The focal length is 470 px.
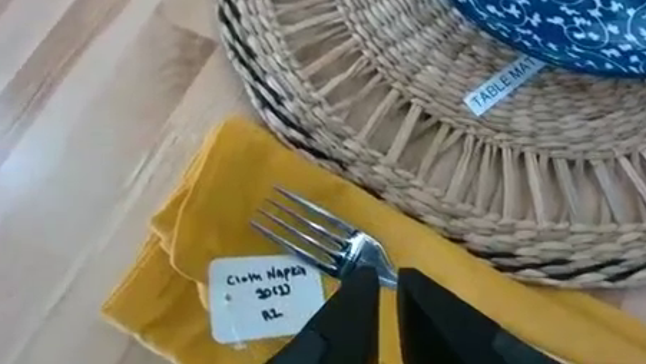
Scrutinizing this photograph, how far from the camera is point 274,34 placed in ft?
0.838

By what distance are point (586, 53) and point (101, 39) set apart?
0.849ft

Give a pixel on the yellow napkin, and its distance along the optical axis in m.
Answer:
(202,223), 0.196 m

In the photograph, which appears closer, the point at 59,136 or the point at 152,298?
the point at 152,298

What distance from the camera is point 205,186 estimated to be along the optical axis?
7.79 inches

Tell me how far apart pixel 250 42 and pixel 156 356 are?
0.164m

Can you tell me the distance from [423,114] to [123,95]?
0.524 ft

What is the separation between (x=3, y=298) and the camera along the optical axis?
8.86 inches

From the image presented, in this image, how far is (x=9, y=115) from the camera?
0.256 meters

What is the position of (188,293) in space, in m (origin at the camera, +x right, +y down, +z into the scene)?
(-0.059, 0.049, 0.204)

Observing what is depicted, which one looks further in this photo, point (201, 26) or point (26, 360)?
point (201, 26)

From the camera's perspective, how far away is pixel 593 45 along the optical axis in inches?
9.19

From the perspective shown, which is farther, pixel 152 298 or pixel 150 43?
pixel 150 43

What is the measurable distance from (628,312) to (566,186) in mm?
65

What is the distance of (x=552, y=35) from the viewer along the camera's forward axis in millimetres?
236

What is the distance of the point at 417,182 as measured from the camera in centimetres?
22.2

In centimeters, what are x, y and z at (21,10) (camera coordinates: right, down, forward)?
(-17.1, -9.7, 27.6)

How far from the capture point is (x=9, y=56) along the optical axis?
0.267 metres

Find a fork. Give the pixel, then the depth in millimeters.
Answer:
(315, 242), 205 millimeters
